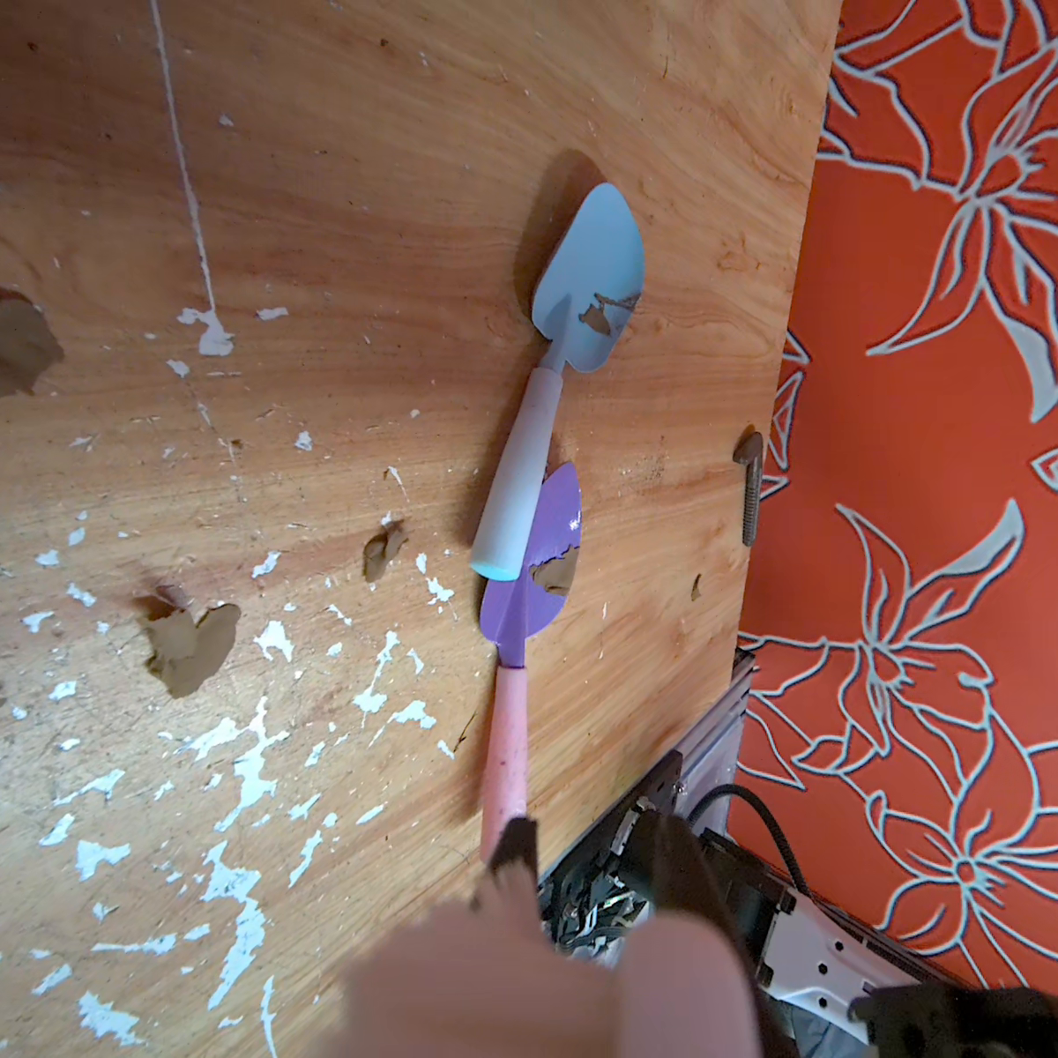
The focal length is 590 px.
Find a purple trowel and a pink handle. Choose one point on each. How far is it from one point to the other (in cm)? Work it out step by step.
Purple trowel: pixel (520, 604), depth ≈ 34.0 cm
Pink handle: pixel (509, 733), depth ≈ 33.1 cm
Difference across the image ≈ 6.6 cm
Depth difference = 34.0 - 33.1 = 0.9 cm
Total distance = √(difference across the image² + depth difference²) = √(6.6² + 0.9²) = 6.7 cm
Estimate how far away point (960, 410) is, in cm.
60.2
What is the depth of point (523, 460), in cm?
29.4
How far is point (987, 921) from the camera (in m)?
0.67
